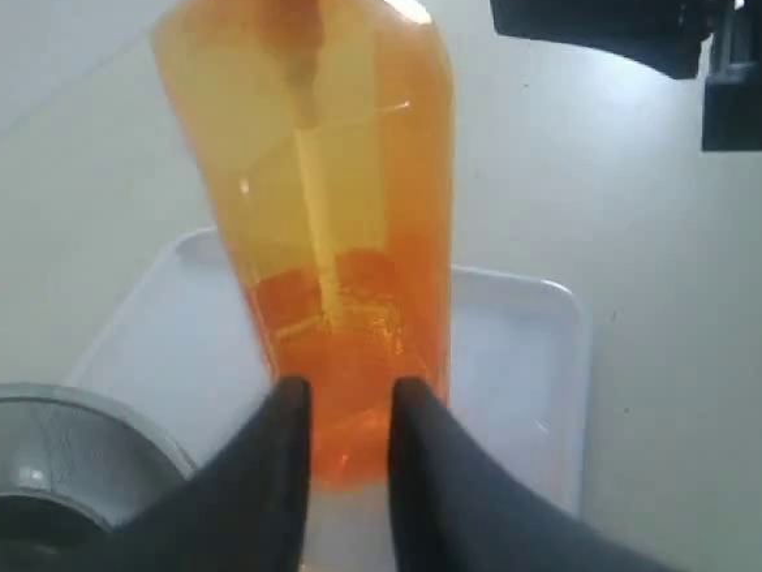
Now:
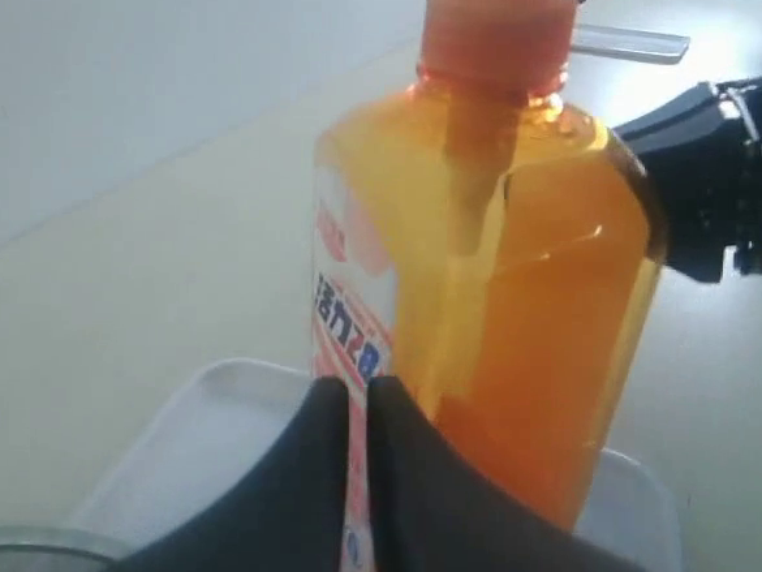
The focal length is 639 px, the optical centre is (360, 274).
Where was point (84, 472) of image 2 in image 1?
[76, 340]
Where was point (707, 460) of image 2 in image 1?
[637, 279]
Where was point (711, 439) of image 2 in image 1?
[645, 259]
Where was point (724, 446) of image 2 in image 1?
[657, 264]
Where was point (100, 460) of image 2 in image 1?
[89, 329]
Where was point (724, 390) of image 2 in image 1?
[670, 210]
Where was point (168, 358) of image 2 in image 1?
[145, 236]
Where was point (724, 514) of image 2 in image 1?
[642, 326]
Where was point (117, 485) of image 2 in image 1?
[104, 348]
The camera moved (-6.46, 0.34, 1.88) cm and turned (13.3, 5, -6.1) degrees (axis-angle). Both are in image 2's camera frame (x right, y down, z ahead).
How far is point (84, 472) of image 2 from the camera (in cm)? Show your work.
Same point in image 1: (76, 340)
Lens distortion: small
Without the rotation = (76, 340) rotated by (-13.3, -5, 6.1) degrees = (-24, 465)
Parallax in x = -24 - 84 = -108 px
Pixels from centre = -24 - 360 = -384 px
Depth = (focal length * move right - pixels from centre * move ahead) / parallax = (639 * (-6.46) - (-384) * 1.88) / (-108) = (-4127.94 - (-721.92)) / (-108) = -3406.02 / (-108) = 31.5 cm
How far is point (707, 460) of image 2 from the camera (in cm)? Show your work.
Same point in image 1: (637, 279)
Lens distortion: small
Without the rotation = (637, 279) rotated by (-13.3, -5, 6.1) degrees = (571, 454)
Parallax in x = 571 - 707 = -136 px
Pixels from centre = 571 - 360 = 211 px
Depth = (focal length * move right - pixels from centre * move ahead) / parallax = (639 * (-6.46) - 211 * 1.88) / (-136) = (-4127.94 - 396.68) / (-136) = -4524.62 / (-136) = 33.3 cm
